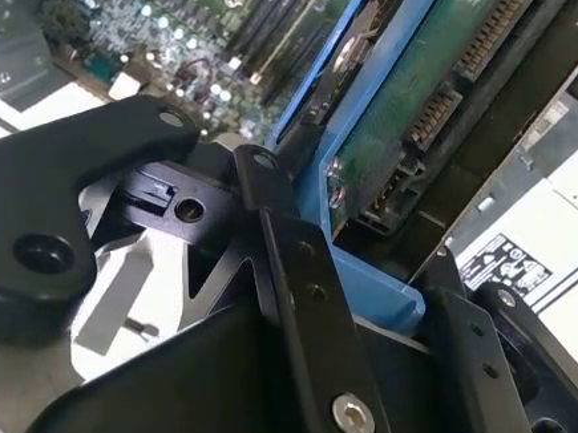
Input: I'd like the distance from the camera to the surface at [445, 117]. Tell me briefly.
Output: The surface at [445, 117] lies at roughly 4.3 in from the camera.
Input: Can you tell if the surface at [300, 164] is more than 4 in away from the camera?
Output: yes
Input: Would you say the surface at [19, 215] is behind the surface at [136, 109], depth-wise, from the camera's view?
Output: no
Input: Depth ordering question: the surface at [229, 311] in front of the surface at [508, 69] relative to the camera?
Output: yes
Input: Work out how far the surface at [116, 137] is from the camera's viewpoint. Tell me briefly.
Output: In camera coordinates, the surface at [116, 137] has a depth of 3.7 in.
